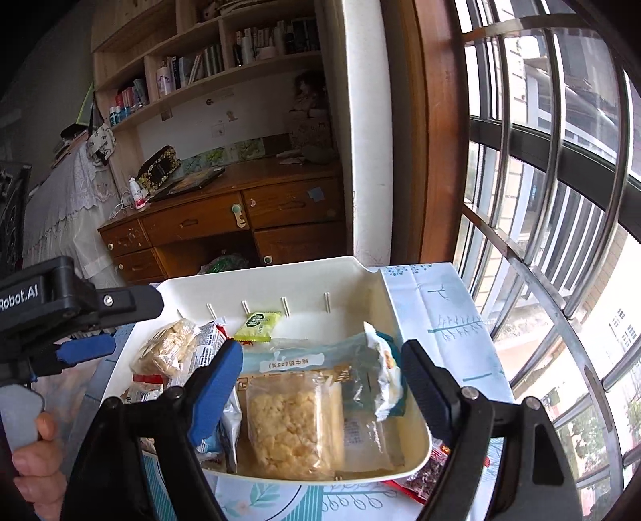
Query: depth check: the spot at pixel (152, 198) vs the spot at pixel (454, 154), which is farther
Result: spot at pixel (152, 198)
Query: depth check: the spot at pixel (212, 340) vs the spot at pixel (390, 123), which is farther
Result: spot at pixel (390, 123)
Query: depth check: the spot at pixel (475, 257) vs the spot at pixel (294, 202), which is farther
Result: spot at pixel (294, 202)
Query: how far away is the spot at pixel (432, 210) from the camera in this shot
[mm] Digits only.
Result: 494
